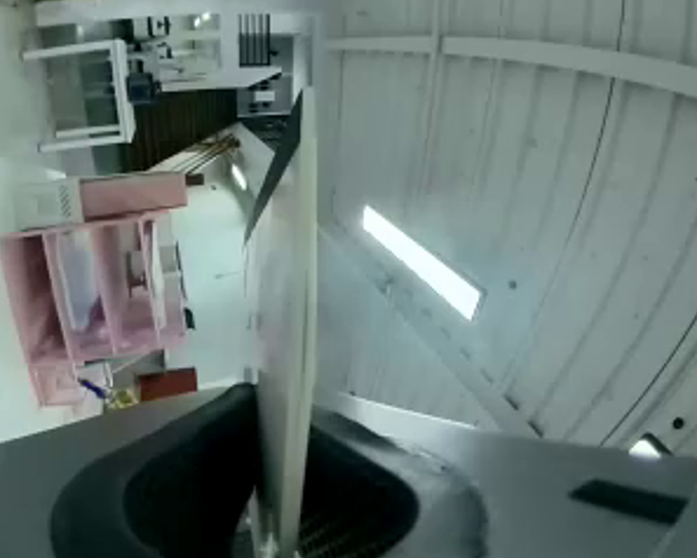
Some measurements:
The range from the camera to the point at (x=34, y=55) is 60 inches.
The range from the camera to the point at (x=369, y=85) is 116 inches.
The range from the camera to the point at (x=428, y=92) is 90 inches.
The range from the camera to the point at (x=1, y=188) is 15 inches.
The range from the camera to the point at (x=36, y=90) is 69 inches.
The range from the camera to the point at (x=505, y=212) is 84 inches.
